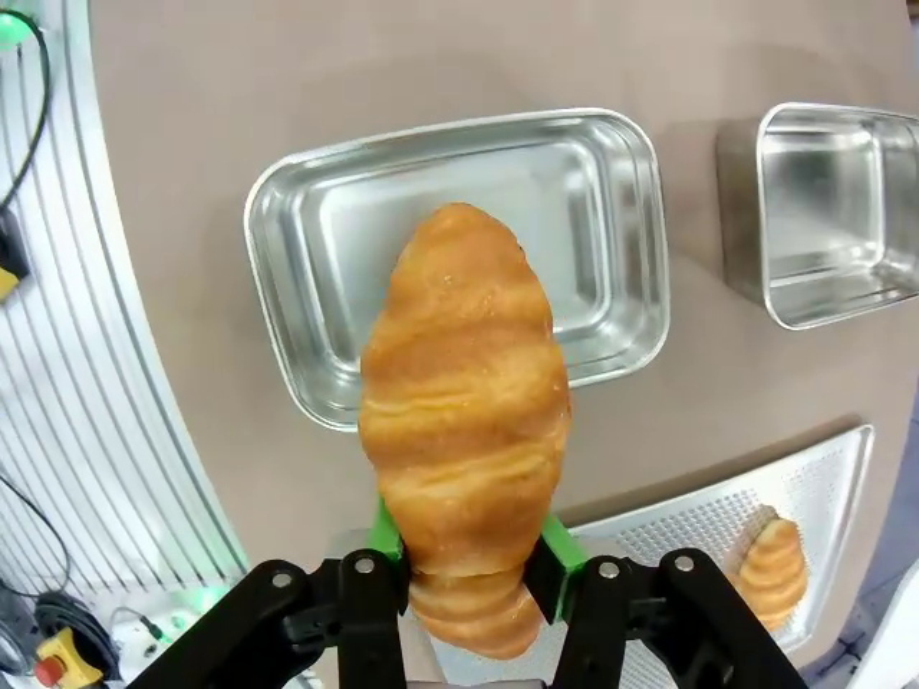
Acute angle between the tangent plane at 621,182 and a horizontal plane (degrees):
79
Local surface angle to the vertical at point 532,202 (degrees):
88
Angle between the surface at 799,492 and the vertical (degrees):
89
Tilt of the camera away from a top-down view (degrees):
19
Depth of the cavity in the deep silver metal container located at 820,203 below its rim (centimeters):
5
